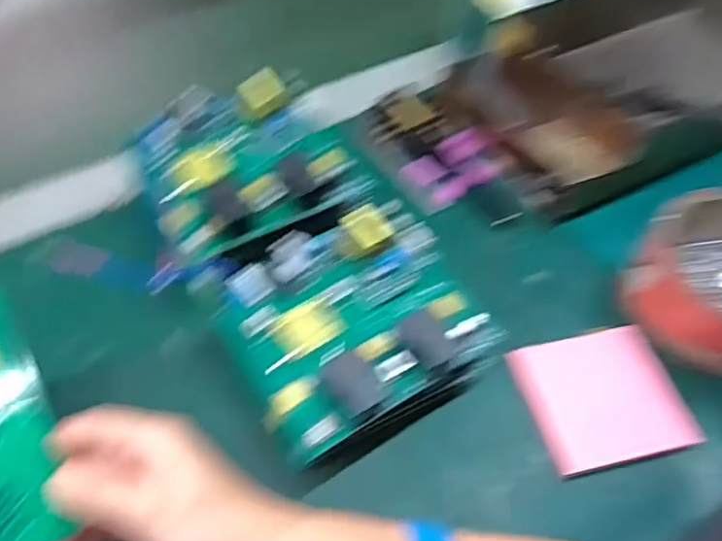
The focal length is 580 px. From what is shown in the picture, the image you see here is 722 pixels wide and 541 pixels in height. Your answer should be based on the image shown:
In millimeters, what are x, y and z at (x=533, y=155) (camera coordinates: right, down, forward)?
(129, -83, 465)

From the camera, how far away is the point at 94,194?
1.532ft

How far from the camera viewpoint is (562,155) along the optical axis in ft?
1.485

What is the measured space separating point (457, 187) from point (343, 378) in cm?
23.1

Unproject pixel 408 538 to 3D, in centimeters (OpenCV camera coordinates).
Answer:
(2.0, 11.7, 24.0)

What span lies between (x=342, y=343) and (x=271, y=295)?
0.157 ft

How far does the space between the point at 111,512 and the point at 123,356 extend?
0.157 m

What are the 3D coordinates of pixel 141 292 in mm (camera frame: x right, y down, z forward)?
(-146, 16, 376)

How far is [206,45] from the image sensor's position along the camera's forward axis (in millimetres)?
753

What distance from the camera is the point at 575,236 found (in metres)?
0.462

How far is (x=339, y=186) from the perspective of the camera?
0.395 metres

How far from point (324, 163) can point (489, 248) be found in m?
0.139

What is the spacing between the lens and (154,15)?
72.2cm

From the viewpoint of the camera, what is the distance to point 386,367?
30.6 centimetres

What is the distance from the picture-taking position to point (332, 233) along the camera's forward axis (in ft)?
1.145

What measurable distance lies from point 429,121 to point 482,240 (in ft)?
0.375

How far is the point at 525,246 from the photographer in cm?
44.8

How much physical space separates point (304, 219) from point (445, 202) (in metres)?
0.136
